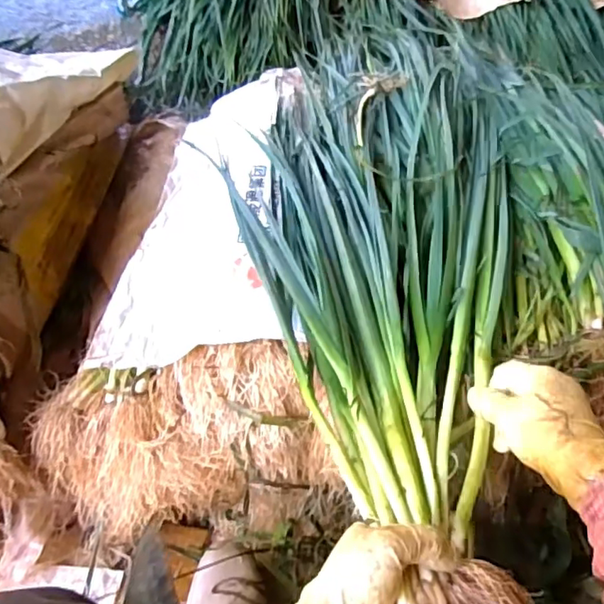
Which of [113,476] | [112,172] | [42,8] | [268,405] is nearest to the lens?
[268,405]

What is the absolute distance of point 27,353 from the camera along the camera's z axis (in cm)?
71.7

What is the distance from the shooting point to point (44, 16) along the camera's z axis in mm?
1457

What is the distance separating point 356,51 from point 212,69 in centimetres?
37.4

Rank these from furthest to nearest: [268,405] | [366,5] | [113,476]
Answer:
1. [366,5]
2. [113,476]
3. [268,405]

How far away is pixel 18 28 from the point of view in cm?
143.1

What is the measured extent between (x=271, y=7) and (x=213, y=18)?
19.2 centimetres

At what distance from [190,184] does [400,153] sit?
305 mm

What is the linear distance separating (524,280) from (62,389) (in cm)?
55.7

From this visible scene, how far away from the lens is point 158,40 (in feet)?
4.151

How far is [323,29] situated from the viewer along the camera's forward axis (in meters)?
1.082

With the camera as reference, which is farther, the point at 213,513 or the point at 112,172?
the point at 112,172

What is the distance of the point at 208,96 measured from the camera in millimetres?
1150

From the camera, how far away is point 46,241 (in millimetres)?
781

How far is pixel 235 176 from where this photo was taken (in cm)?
74.8

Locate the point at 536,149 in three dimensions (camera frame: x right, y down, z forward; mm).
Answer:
(303, -196, 685)

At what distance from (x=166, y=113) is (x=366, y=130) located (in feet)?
1.583

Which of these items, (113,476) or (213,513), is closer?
(113,476)

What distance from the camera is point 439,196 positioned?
0.624 meters

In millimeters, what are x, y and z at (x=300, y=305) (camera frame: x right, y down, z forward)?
(0, 3, 525)

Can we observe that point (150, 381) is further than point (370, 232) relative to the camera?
Yes

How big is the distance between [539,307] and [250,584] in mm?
459

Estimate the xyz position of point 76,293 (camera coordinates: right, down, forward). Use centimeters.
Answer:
(-32.9, -1.6, 86.3)
